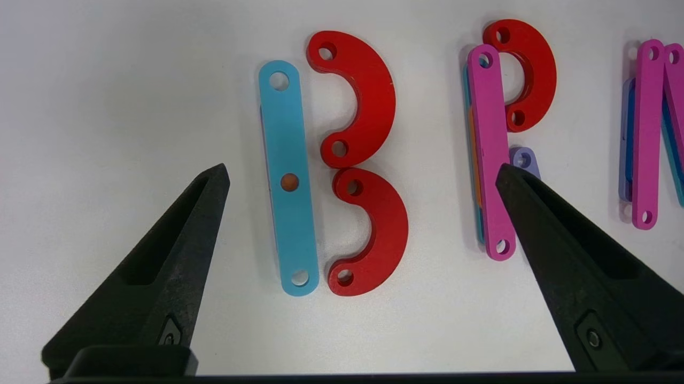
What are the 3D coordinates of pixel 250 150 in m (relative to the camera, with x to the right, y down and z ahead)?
(-0.046, -0.020, 0.180)

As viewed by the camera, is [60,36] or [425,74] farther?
[425,74]

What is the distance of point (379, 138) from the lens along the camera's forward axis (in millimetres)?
191

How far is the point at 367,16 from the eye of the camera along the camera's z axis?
0.627 ft

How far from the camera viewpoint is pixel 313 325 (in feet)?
0.640

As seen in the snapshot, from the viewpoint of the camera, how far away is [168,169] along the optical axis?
0.170m

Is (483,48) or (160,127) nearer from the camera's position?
(160,127)

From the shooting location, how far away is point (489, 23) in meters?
0.211

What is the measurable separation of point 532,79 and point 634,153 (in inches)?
3.86

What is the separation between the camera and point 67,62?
0.513 feet

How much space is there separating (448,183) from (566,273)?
132 millimetres

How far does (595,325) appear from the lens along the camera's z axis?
0.074m

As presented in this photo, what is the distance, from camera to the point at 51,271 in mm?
160

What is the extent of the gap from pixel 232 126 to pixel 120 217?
0.230 feet

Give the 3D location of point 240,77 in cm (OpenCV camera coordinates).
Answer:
(-5.0, -5.8, 17.6)

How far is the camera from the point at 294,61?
182 mm

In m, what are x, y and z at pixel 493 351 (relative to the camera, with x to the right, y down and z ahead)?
(0.104, 0.108, 0.229)

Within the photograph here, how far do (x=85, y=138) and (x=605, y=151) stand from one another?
32.1cm

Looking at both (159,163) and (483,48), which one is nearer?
(159,163)

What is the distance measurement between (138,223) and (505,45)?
0.750 ft

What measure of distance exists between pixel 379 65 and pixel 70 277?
187 mm

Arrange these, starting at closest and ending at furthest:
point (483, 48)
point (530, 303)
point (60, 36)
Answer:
1. point (60, 36)
2. point (483, 48)
3. point (530, 303)

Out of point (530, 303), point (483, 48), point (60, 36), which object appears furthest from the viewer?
point (530, 303)
